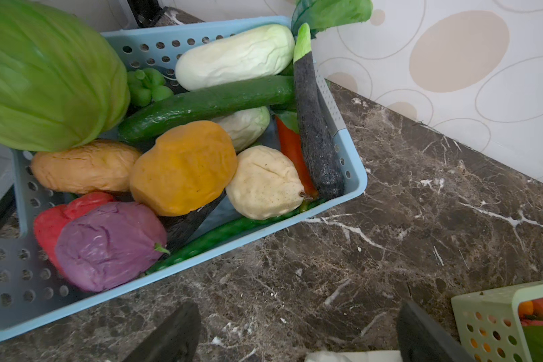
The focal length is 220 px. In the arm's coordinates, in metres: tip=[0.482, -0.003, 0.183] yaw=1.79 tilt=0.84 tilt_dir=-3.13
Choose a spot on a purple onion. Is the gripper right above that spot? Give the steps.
Purple onion: at (107, 245)
Where the gripper would land: (260, 293)
Error right in the image ≈ -0.103 m
Error up in the image ≈ 0.033 m
Image right, in the arm's axes = (cos(yaw), sin(yaw)) = (cos(1.79), sin(1.79)) = (-0.217, 0.976)
Image up, in the arm's axes = (-sin(yaw), cos(yaw)) = (-0.976, -0.217)
Move = error right * image right + error up * image up = -0.103 * (-0.217, 0.976) + 0.033 * (-0.976, -0.217) = (-0.010, -0.108) m
Target = tip + move = (0.482, -0.003) + (-0.010, -0.108) = (0.472, -0.111) m
Length of the move = sqrt((-0.010)^2 + (-0.108)^2) = 0.108 m
Lined up (within 0.02 m)? 0.108 >= 0.02, so no
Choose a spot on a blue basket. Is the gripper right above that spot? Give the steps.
Blue basket: at (355, 186)
Where the gripper would land: (260, 293)
Error right in the image ≈ 0.082 m
Error up in the image ≈ 0.095 m
Image right, in the arm's axes = (cos(yaw), sin(yaw)) = (cos(1.79), sin(1.79)) = (-0.217, 0.976)
Image up, in the arm's axes = (-sin(yaw), cos(yaw)) = (-0.976, -0.217)
Move = error right * image right + error up * image up = 0.082 * (-0.217, 0.976) + 0.095 * (-0.976, -0.217) = (-0.111, 0.059) m
Target = tip + move = (0.482, -0.003) + (-0.111, 0.059) = (0.371, 0.056) m
Length of the move = sqrt((-0.111)^2 + 0.059^2) = 0.126 m
Lined up (within 0.02 m)? 0.126 >= 0.02, so no
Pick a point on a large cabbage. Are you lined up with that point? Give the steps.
Large cabbage: at (44, 71)
Where the gripper would land: (260, 293)
Error right in the image ≈ -0.152 m
Error up in the image ≈ 0.129 m
Image right, in the arm's axes = (cos(yaw), sin(yaw)) = (cos(1.79), sin(1.79)) = (-0.217, 0.976)
Image up, in the arm's axes = (-sin(yaw), cos(yaw)) = (-0.976, -0.217)
Move = error right * image right + error up * image up = -0.152 * (-0.217, 0.976) + 0.129 * (-0.976, -0.217) = (-0.093, -0.176) m
Target = tip + move = (0.482, -0.003) + (-0.093, -0.176) = (0.389, -0.179) m
Length of the move = sqrt((-0.093)^2 + (-0.176)^2) = 0.199 m
Lined up (within 0.02 m)? 0.199 >= 0.02, so no
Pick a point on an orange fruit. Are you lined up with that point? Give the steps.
Orange fruit: at (183, 168)
Where the gripper would land: (260, 293)
Error right in the image ≈ -0.071 m
Error up in the image ≈ 0.089 m
Image right, in the arm's axes = (cos(yaw), sin(yaw)) = (cos(1.79), sin(1.79)) = (-0.217, 0.976)
Image up, in the arm's axes = (-sin(yaw), cos(yaw)) = (-0.976, -0.217)
Move = error right * image right + error up * image up = -0.071 * (-0.217, 0.976) + 0.089 * (-0.976, -0.217) = (-0.071, -0.089) m
Target = tip + move = (0.482, -0.003) + (-0.071, -0.089) = (0.411, -0.092) m
Length of the move = sqrt((-0.071)^2 + (-0.089)^2) = 0.114 m
Lined up (within 0.02 m)? 0.114 >= 0.02, so no
